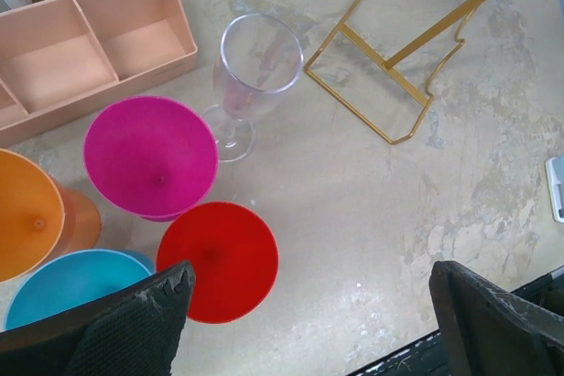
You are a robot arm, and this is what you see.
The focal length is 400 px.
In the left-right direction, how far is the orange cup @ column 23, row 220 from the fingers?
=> left: 25.0 centimeters
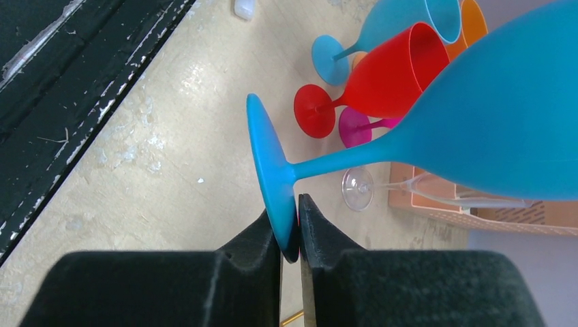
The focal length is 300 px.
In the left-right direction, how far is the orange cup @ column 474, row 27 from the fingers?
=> right: 23.8 centimeters
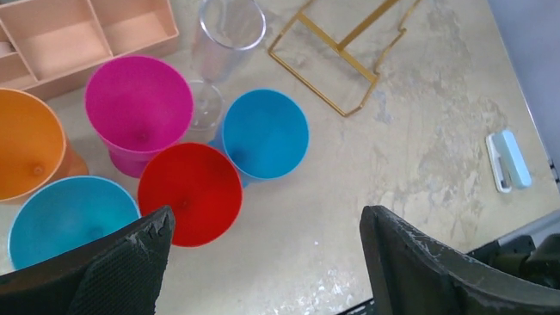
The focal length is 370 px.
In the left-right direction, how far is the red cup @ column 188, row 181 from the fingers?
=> left: 9.6 centimeters
